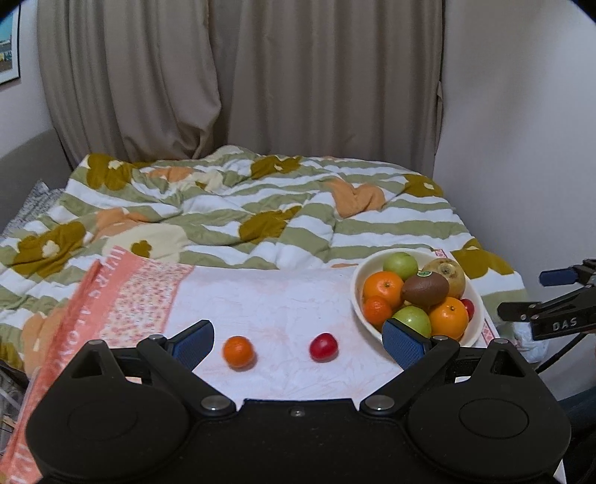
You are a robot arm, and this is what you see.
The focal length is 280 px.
Which is nearer to the camera, would you say: the small red round fruit at pixel [323, 346] or pixel [259, 56]?
Answer: the small red round fruit at pixel [323, 346]
i need the depth for the small orange mandarin at pixel [238, 352]
Report lengths in cm.
Answer: 29.5 centimeters
Tell me which of the full cream bowl at pixel [358, 294] and pixel [310, 171] sits nearer to the lens.
Answer: the full cream bowl at pixel [358, 294]
Seen from the camera, which is farther off, pixel [367, 156] or pixel [471, 245]?
Answer: pixel [367, 156]
Say which is more distant from the camera: pixel [299, 198] or pixel [92, 370].
Answer: pixel [299, 198]
